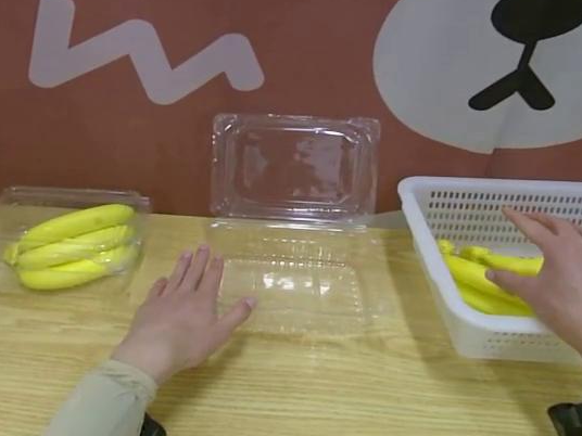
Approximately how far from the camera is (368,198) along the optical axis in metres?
0.679

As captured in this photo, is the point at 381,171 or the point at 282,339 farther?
the point at 381,171

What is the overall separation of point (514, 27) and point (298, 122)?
26.2cm

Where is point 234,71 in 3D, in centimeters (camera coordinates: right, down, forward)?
(-6.7, -19.4, 59.2)

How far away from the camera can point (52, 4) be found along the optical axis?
0.531m

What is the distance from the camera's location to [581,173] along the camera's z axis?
69.8 cm

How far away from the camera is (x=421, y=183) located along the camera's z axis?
0.683m

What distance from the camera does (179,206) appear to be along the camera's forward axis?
2.497ft

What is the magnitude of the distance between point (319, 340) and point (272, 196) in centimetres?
21.5

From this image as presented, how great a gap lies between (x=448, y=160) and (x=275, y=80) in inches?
9.88

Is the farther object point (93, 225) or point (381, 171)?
point (381, 171)

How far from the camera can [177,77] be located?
1.946 ft

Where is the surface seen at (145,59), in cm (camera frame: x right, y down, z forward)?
(-17.2, -20.8, 57.5)

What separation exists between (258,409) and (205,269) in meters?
0.162

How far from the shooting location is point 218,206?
67.5 cm

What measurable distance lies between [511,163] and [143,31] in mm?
495

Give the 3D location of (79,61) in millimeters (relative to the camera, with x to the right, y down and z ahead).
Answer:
(-254, -209, 574)

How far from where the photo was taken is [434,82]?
617 millimetres

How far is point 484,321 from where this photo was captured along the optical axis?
0.517m

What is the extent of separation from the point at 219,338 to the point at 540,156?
48.0 centimetres
